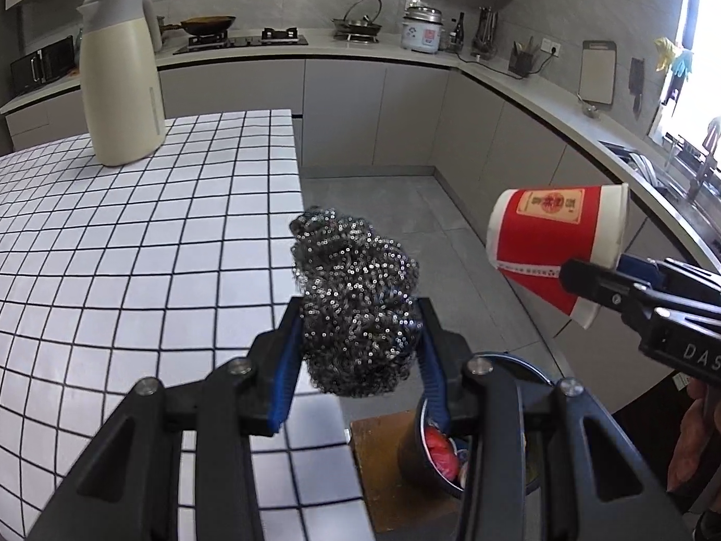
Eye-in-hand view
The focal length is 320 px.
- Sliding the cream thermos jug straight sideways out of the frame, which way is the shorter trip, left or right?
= left
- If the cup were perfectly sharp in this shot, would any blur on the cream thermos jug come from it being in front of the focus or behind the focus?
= behind the focus
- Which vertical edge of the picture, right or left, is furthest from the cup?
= left
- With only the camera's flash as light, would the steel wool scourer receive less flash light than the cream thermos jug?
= no
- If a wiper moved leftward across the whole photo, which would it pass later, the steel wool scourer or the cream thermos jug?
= the cream thermos jug
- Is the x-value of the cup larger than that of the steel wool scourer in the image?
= yes
